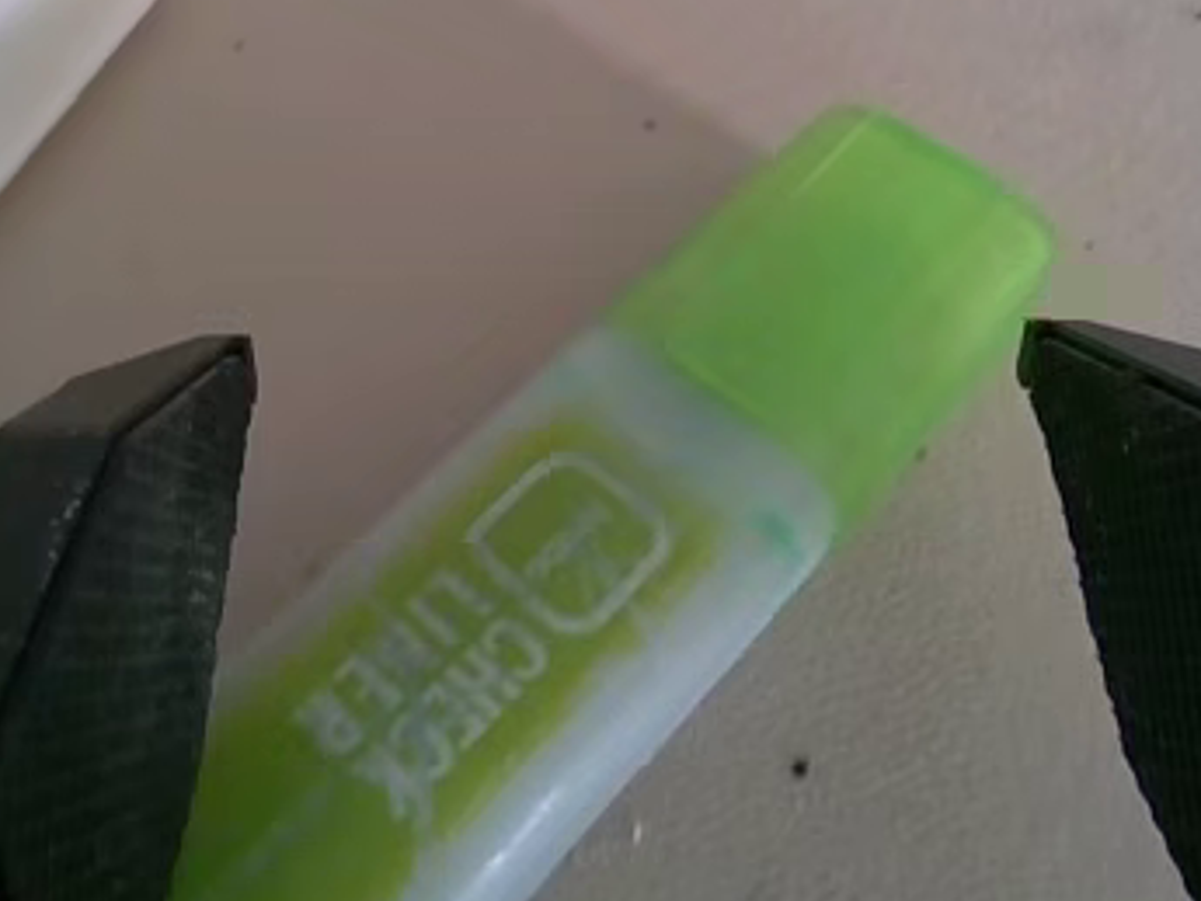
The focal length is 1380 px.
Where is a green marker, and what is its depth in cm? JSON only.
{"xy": [624, 506], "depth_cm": 10.1}
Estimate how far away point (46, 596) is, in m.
0.064
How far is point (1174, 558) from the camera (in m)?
0.080
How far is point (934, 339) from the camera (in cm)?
11.3
